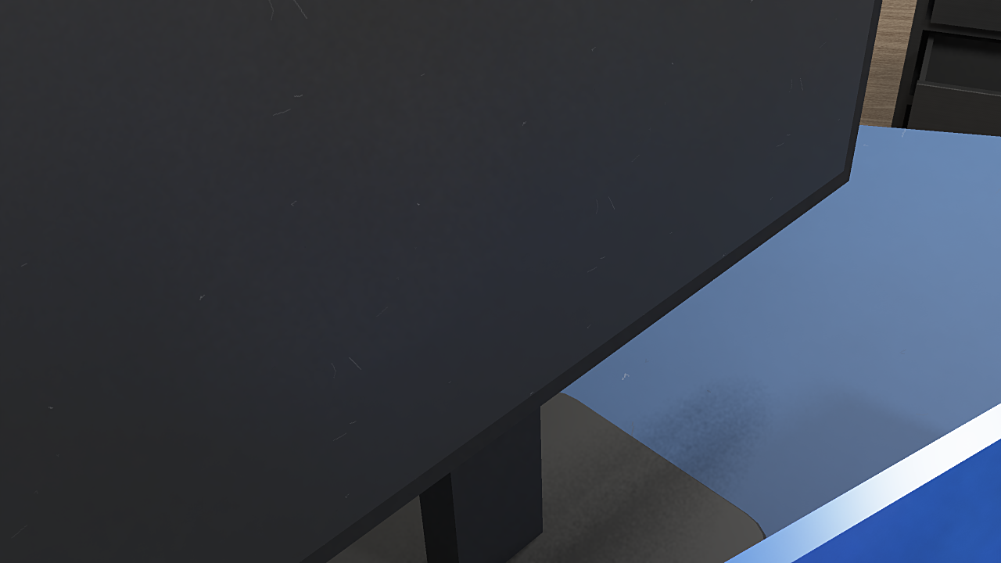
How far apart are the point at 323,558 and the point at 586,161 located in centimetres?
18.3

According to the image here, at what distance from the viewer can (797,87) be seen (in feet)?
1.764

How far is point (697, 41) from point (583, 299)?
11.6cm

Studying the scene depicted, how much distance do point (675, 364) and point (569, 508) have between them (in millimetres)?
135

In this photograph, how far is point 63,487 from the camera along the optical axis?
331 millimetres

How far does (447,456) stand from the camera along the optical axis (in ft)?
1.531

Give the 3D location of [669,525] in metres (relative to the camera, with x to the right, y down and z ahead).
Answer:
(0.085, 0.123, 0.576)

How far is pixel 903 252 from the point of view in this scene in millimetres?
759

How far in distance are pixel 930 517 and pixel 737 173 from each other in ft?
0.569

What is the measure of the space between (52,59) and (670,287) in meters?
0.329

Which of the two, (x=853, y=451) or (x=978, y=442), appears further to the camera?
(x=853, y=451)

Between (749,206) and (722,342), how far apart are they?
159 millimetres

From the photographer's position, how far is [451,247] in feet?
1.339

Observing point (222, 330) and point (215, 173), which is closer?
point (215, 173)

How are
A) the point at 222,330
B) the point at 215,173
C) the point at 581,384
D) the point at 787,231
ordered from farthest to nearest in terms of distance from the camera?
the point at 787,231
the point at 581,384
the point at 222,330
the point at 215,173

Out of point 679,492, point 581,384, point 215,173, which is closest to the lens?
point 215,173

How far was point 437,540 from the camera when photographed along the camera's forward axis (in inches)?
21.13

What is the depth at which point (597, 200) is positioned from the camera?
1.511 ft

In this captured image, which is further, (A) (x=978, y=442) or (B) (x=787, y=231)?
(B) (x=787, y=231)

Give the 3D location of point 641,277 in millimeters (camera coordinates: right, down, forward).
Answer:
(63, -2, 513)

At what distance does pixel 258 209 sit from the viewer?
337 millimetres

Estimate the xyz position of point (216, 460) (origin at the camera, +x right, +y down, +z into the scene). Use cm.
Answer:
(-9.2, 5.8, 37.1)

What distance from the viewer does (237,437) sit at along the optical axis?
0.373 m
